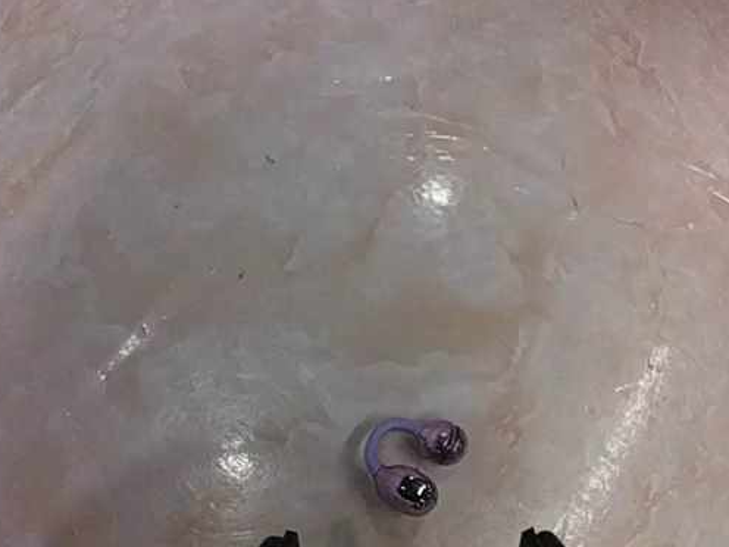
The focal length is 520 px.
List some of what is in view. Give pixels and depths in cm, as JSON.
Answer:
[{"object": "earbud", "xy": [407, 490], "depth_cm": 13.6}]

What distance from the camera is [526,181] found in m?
0.185

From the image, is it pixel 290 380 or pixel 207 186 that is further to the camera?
pixel 207 186

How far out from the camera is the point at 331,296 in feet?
0.542

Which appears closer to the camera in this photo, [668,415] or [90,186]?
[668,415]

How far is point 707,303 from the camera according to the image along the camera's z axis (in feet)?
0.561

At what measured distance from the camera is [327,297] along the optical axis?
0.541ft

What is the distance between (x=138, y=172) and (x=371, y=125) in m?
0.089

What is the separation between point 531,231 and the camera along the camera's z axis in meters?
0.178

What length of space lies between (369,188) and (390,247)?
2.3 cm

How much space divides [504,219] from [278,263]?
80mm

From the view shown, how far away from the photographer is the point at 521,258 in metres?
0.173

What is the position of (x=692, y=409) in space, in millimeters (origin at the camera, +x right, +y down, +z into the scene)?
(117, 48, 155)

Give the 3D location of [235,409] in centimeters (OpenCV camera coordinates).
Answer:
(-3.9, 4.1, 15.0)

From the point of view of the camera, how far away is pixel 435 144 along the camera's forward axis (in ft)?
0.621

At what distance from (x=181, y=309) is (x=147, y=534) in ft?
0.236

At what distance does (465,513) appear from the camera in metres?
0.141
